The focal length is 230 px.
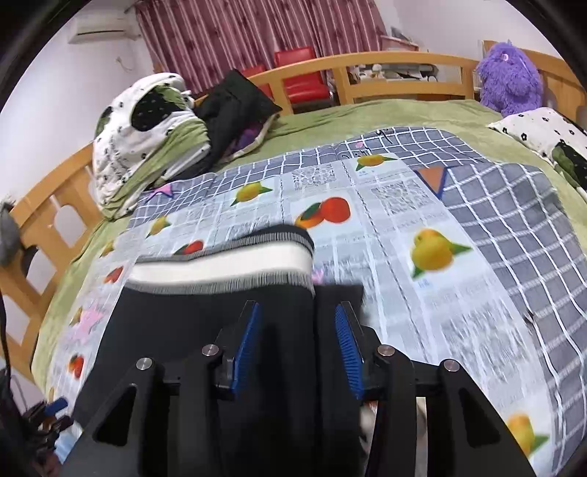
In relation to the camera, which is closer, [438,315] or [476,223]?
[438,315]

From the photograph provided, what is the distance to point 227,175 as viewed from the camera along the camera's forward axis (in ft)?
1.85

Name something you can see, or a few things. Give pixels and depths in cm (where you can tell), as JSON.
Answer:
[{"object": "fruit-print blanket", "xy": [422, 293], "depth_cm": 19.9}, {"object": "purple plush toy", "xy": [510, 77]}]

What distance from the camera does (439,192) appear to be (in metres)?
0.29

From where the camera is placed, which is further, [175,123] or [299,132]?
[299,132]

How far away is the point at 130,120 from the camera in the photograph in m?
0.50

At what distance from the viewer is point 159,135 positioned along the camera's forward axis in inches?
21.38

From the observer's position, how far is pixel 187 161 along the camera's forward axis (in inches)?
23.72

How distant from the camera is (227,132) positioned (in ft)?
2.01

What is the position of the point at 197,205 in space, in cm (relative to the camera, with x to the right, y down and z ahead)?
(-22.4, -10.0, 46.2)

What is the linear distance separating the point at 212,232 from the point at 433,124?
70.5cm

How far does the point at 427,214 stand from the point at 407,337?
17.9cm

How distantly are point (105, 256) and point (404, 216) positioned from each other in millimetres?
736

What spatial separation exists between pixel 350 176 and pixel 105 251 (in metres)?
0.70

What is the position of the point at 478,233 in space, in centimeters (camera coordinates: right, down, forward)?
(23.2, -2.1, 22.2)

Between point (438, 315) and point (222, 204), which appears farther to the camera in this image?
point (222, 204)

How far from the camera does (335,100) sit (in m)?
1.41

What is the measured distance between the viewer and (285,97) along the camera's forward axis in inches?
31.91
